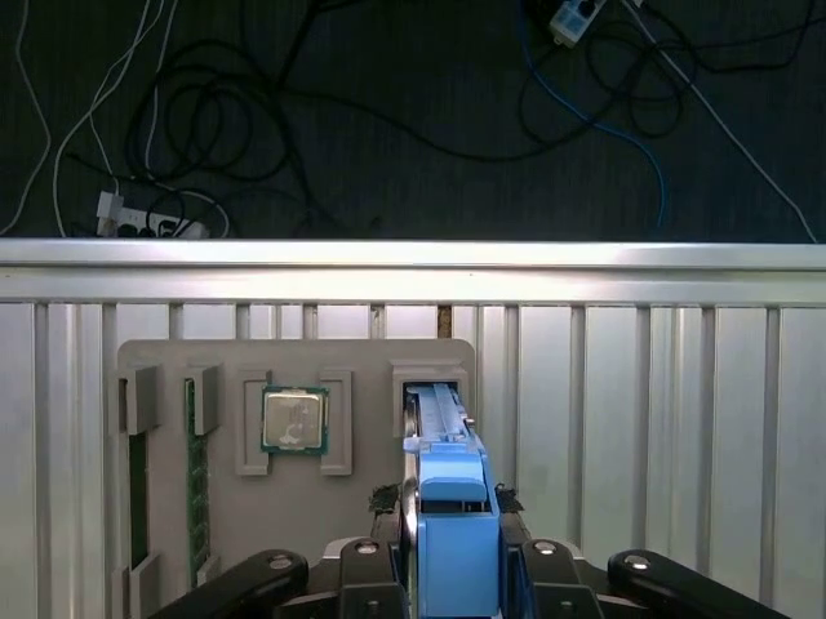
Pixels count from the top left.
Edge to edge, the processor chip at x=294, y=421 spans 1.4 inches.
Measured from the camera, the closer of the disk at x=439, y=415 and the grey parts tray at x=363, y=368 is the disk.
